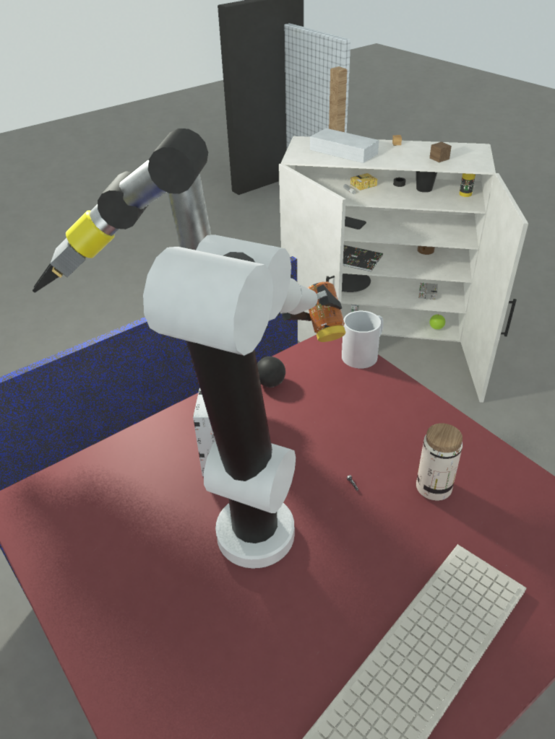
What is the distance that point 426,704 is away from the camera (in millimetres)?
920

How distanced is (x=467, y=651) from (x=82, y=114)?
5.169 metres

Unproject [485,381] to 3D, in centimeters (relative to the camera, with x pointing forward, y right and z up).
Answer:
(232.9, 76.7, -4.4)

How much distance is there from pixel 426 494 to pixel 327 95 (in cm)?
279.5

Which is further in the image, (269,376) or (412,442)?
(269,376)

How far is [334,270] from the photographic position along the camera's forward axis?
227.7 cm

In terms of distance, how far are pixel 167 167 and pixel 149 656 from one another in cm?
79.1

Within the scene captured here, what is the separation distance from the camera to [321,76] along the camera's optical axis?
3.386 metres

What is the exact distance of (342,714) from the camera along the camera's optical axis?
910 millimetres

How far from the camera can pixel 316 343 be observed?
5.276 ft

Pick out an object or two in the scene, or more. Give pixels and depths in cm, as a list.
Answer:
- jar (439, 461): 114.2 cm

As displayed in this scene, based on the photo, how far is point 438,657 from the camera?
3.183 feet

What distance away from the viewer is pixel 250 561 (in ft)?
3.602

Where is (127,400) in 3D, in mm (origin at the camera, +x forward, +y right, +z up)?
(1589, -378, -77)

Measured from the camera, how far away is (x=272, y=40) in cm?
346.3

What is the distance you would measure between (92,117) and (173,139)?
14.728 feet

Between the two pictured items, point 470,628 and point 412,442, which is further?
point 412,442

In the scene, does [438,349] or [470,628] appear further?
[438,349]
